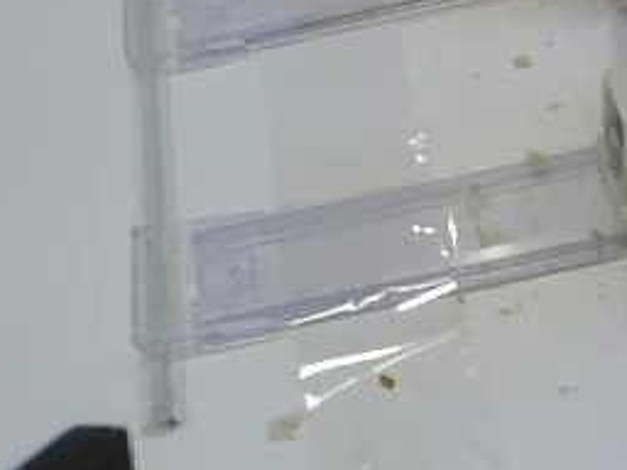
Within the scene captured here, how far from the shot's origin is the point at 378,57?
365mm

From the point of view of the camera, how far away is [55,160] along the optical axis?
14.58 inches

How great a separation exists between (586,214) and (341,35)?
102 mm

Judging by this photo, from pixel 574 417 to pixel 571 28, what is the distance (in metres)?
0.127

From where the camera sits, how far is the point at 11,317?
34.2 centimetres

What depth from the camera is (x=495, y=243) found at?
1.050 feet

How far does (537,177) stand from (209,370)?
103 millimetres

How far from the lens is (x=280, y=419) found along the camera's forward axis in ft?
1.005

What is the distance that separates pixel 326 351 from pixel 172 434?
4.4cm

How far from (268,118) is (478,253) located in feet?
0.268

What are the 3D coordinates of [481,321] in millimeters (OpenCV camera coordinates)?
(43, 23, 309)

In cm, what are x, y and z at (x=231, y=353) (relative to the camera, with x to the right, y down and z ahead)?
(-2.1, 3.1, 32.0)

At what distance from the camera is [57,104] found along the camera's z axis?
38.3 centimetres

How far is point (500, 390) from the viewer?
0.974ft

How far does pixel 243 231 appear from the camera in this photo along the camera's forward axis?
0.340 metres

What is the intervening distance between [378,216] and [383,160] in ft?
0.063

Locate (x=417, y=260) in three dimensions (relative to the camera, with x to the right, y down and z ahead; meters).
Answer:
(0.028, 0.007, 0.323)

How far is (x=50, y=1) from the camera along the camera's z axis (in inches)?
16.10
